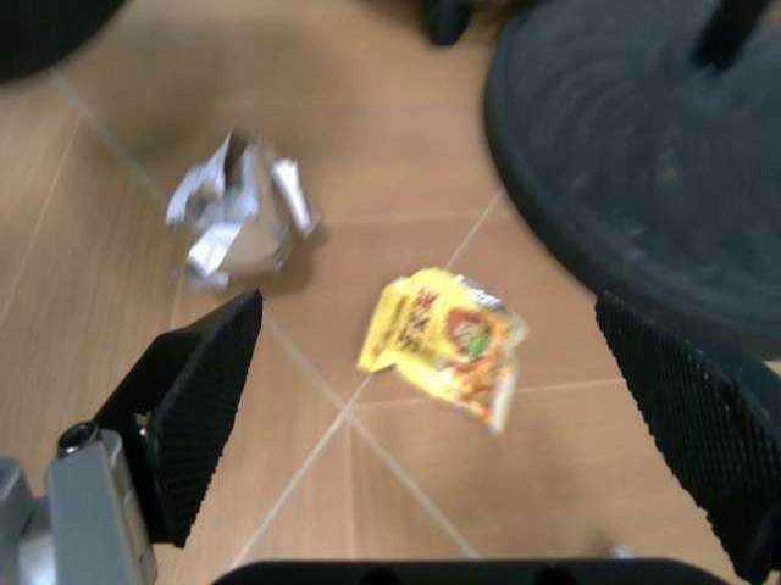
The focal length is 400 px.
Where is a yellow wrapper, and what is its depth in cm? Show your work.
Location: (446, 343)
Endpoints: (375, 306), (518, 373)
Size in pixels = √((518 - 375)² + (373 - 306)²) = 158 px
True size ≈ 12.8 cm
Depth = focal length × true size / size in pixels = 400 × 12.8 / 158 = 32.4 cm
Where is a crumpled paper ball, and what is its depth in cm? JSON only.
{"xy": [237, 219], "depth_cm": 30.3}
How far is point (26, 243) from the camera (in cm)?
37.5
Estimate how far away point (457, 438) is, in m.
0.315
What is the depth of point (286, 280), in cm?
36.9
